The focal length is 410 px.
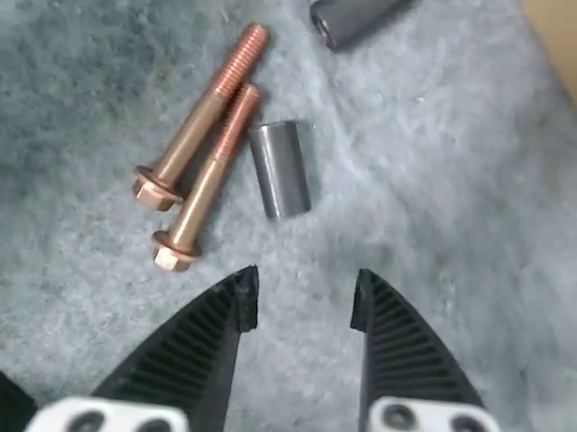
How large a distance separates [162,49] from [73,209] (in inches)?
2.84

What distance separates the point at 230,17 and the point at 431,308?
14.3cm

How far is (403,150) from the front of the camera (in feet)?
0.53

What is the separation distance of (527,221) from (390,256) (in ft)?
0.19

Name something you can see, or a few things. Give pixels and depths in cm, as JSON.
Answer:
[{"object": "inner bolt", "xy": [208, 175], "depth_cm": 15.3}, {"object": "outer bolt", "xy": [203, 112], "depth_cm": 14.8}, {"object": "dark smooth sleeve", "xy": [279, 169], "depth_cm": 14.9}]

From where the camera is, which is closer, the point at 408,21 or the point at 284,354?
the point at 408,21

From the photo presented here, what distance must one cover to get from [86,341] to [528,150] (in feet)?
0.66

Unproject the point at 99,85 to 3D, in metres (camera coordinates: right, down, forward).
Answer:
(-0.074, -0.049, 0.152)

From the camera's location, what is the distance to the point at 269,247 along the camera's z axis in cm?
16.9

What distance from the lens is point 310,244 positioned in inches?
6.66

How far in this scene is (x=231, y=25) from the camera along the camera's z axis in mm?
149

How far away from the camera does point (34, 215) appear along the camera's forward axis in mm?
163

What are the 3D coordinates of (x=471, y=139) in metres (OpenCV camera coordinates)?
(0.069, -0.031, 0.161)

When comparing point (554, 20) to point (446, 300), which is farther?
point (446, 300)

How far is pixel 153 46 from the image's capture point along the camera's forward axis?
0.15 metres

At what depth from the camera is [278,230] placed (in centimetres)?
16.7

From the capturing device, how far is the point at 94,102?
153 millimetres

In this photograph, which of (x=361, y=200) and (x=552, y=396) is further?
(x=552, y=396)
